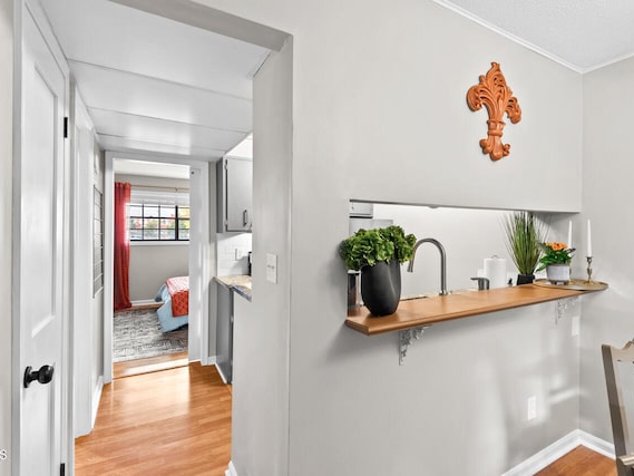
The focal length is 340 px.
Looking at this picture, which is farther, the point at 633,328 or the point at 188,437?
the point at 188,437

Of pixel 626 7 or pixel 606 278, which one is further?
pixel 606 278

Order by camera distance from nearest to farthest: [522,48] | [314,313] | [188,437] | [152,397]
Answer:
1. [314,313]
2. [522,48]
3. [188,437]
4. [152,397]

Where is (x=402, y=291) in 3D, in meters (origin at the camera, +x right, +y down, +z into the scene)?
(0.60, 0.37, 2.38)

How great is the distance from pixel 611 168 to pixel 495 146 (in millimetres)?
991

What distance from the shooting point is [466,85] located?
66.3 inches

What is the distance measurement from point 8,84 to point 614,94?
298 cm

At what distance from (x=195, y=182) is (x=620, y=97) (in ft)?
11.8

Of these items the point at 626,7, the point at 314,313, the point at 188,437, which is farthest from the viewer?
the point at 188,437

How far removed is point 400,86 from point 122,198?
580cm

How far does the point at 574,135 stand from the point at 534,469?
210cm

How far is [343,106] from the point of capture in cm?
134

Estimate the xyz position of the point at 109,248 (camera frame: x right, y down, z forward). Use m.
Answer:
(-1.94, 0.09, 3.28)

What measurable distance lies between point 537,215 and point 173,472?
9.49 ft

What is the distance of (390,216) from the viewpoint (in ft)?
7.65

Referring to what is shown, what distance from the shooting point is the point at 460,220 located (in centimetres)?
245

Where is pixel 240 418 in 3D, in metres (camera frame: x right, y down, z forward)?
(-0.42, 0.98, 1.88)

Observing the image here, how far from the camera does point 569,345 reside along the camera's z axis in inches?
88.0

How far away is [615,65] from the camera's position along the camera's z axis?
6.87 ft

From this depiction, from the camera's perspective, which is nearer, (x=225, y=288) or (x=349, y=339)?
(x=349, y=339)

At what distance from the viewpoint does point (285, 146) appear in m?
1.31

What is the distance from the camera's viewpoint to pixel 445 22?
5.25 ft

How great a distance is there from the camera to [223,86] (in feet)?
6.12
